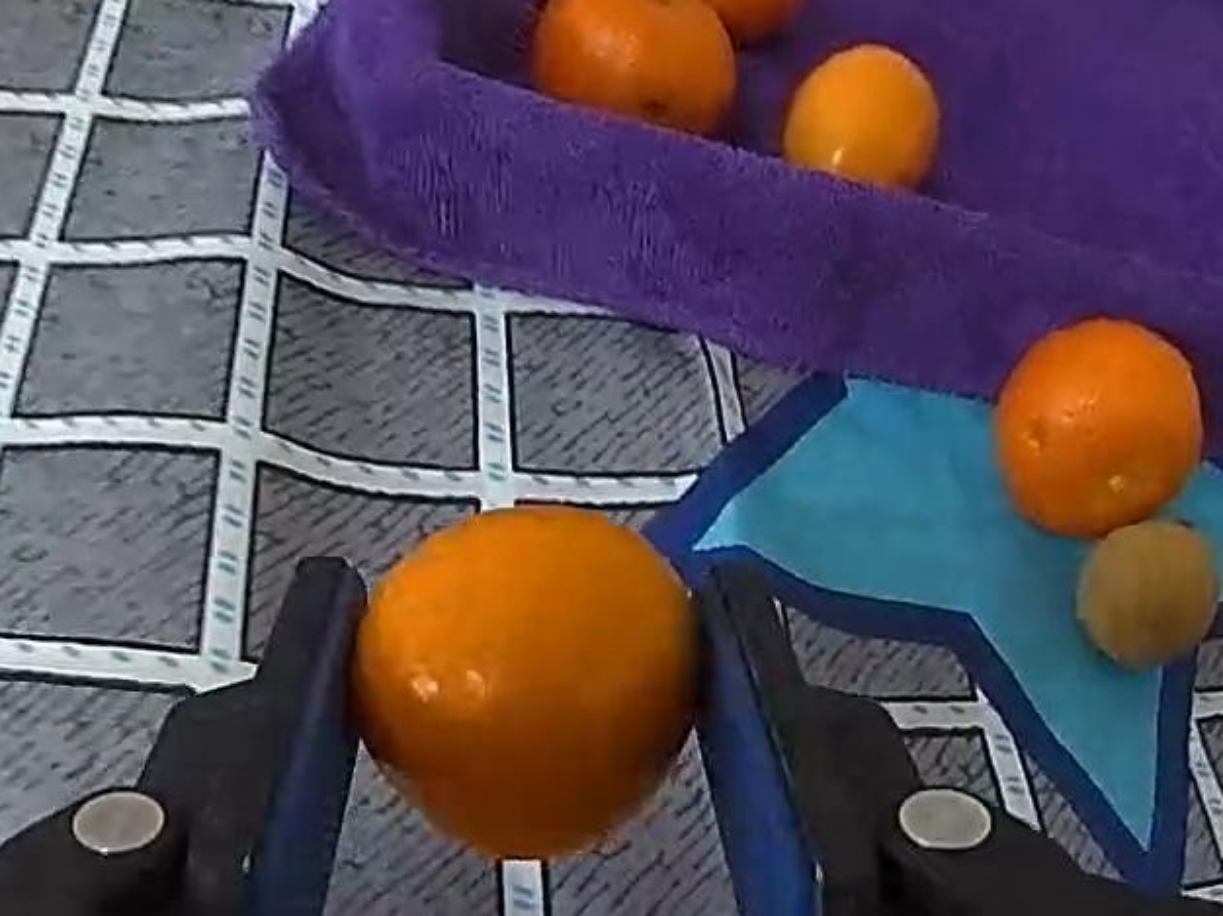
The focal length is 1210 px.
(1) If this photo were flipped horizontally, left to right, would the orange at pixel (522, 682) be on the right or left side of the blue star?
Solution: Right
(2) If the column index for the orange at pixel (522, 682) were accidentally copied from the blue star, would it be too small or too large, with columns numbered left to right?
Solution: Too large
(3) If this scene were split into depth-ordered layers for compositing, would the layer for the orange at pixel (522, 682) sit below the layer for the blue star?
Solution: No
(4) At a constant speed, which of the orange at pixel (522, 682) or the blue star would the camera reach sooner if heading straight for it?
Solution: The orange
